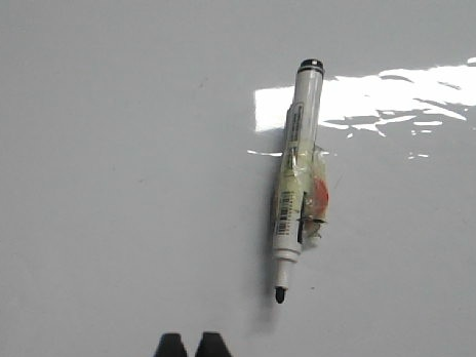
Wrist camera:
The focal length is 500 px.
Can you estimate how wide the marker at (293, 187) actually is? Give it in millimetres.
I'd put it at 17 millimetres.

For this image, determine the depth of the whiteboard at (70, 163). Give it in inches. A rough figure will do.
12 inches from the camera.

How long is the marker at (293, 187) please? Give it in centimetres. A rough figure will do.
Around 13 centimetres, longest side.

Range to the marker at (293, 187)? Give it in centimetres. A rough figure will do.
Somewhere near 26 centimetres.

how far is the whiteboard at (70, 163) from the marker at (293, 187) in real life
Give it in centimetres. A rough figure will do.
Straight line: 13 centimetres.

